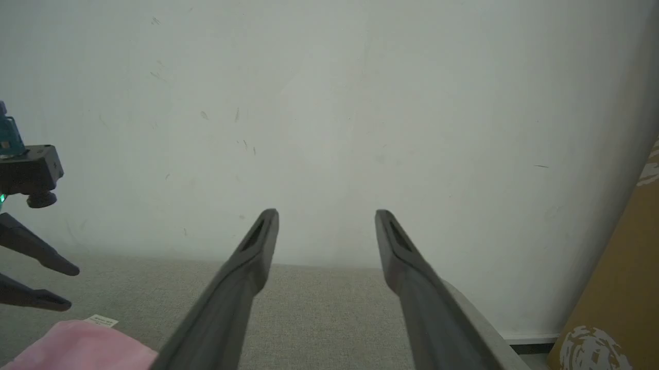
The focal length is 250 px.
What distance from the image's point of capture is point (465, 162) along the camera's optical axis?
0.56 metres

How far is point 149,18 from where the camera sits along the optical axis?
0.44 meters

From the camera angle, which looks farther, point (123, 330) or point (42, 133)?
point (42, 133)

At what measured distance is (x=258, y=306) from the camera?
1.174 feet

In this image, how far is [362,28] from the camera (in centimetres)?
46.8

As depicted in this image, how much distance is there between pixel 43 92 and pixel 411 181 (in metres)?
0.77

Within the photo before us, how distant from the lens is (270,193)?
0.56 metres

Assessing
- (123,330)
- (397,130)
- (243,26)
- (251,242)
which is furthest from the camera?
(397,130)

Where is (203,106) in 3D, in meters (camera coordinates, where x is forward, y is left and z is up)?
(0.493, 0.241, 0.150)

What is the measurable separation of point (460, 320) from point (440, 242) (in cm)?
62.7

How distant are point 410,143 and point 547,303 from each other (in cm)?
65.8

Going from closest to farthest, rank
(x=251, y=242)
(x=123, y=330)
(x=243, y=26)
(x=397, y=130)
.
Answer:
(x=251, y=242), (x=123, y=330), (x=243, y=26), (x=397, y=130)

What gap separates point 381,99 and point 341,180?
0.19 m

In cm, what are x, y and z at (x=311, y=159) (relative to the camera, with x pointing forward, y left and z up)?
(53.9, 3.2, 5.1)

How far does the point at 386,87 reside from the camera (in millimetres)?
504

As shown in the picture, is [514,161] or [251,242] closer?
[251,242]

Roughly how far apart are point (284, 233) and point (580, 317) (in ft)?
2.77

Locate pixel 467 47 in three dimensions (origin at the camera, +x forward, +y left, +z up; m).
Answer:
(0.489, -0.276, 0.267)

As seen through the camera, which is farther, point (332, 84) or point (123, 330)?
point (332, 84)

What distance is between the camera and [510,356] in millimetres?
325

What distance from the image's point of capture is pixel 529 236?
2.078 feet

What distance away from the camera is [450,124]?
53.4 cm

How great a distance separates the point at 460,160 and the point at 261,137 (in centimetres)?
43.2
